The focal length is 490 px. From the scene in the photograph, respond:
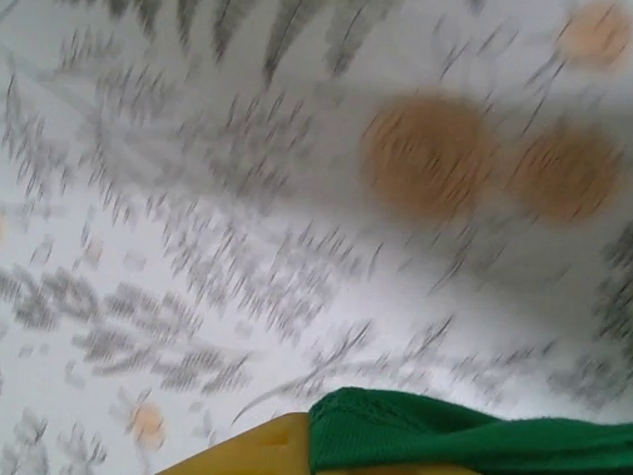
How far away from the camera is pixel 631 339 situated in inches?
5.87

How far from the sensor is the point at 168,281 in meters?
0.17

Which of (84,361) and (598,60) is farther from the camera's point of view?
(84,361)

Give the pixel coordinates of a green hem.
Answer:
(524, 458)

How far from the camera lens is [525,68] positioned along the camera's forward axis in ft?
0.48

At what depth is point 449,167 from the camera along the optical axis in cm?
15.3

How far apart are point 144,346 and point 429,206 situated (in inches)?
4.49

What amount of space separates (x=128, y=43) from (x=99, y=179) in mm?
48

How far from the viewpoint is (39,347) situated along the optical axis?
0.19 m

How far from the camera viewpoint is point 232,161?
16.5 centimetres

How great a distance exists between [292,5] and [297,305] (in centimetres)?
9.7

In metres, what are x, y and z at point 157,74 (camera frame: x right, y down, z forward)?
(-0.054, -0.055, 0.166)

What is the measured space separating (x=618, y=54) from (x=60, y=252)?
195 mm

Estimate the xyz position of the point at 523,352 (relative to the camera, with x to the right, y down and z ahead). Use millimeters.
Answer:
(66, 37, 155)

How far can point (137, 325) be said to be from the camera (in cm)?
17.8

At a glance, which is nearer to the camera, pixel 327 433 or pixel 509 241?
pixel 327 433

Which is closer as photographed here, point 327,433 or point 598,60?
point 327,433

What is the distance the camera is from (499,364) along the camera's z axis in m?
0.16
